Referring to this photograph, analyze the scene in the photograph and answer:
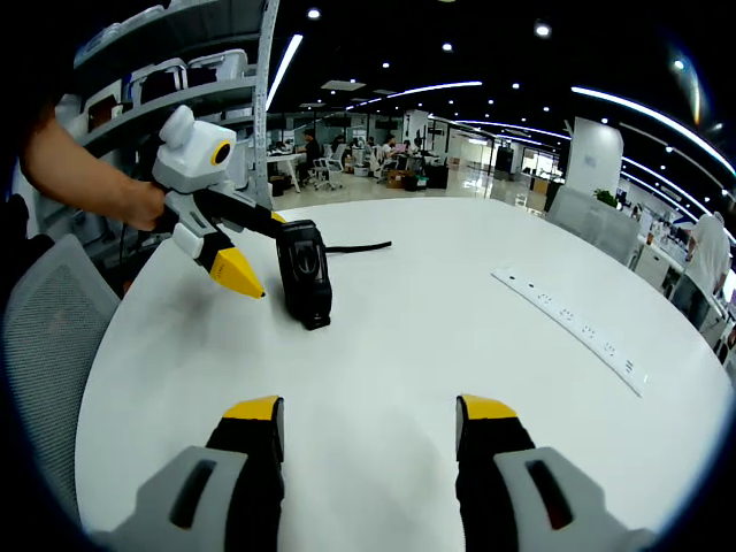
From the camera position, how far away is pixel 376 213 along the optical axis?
56.2 centimetres

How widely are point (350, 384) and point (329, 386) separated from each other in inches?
0.65

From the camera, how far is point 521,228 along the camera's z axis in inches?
22.56

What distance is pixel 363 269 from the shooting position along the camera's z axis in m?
0.332

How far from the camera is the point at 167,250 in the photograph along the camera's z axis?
380mm

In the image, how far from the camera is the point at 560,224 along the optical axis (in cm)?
80.3

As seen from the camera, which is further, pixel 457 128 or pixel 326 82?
pixel 457 128

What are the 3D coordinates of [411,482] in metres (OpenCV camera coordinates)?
(0.025, 0.126, 0.115)

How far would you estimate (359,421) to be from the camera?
0.504 feet

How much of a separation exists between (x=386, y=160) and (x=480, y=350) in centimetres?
524.5

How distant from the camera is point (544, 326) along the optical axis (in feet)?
0.794

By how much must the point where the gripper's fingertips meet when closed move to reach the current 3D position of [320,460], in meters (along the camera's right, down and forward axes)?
(-0.038, 0.054, 0.000)

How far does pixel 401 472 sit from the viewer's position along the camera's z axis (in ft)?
0.398

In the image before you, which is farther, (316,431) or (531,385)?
(531,385)

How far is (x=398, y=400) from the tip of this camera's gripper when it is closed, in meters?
0.055

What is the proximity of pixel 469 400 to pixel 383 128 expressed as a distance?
6.650 meters

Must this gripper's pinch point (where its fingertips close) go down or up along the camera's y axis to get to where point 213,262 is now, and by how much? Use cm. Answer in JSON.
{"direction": "up", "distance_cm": 7.8}

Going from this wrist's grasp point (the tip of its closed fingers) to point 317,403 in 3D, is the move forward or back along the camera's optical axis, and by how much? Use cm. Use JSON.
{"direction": "forward", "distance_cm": 3.9}

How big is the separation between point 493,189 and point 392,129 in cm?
301.1

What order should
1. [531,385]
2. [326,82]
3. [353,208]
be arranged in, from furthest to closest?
1. [326,82]
2. [353,208]
3. [531,385]

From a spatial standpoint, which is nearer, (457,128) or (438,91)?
(438,91)

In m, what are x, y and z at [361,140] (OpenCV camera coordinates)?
(-0.267, -3.609, 5.381)

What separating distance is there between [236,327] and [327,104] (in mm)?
6692

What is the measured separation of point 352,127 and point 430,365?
21.388 ft

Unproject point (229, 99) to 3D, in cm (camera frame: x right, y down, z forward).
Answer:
(-72.6, -93.9, 80.4)

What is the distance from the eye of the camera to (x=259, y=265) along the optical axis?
33.3cm

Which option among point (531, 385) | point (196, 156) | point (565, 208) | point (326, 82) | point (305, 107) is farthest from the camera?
point (305, 107)
